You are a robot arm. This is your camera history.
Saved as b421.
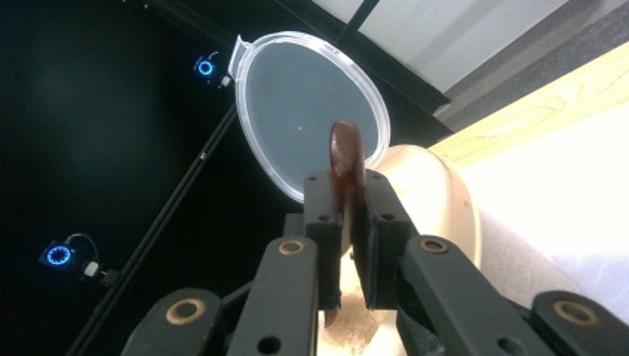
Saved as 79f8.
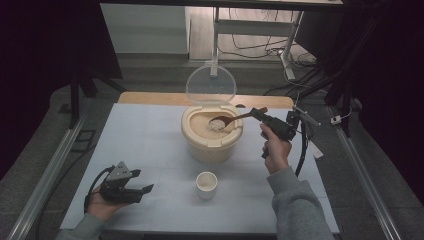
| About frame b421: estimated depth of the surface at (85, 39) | 45.8 in |
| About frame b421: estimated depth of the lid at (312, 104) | 9.3 in |
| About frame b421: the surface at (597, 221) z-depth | 9.2 in |
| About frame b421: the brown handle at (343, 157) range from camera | 3.5 in |
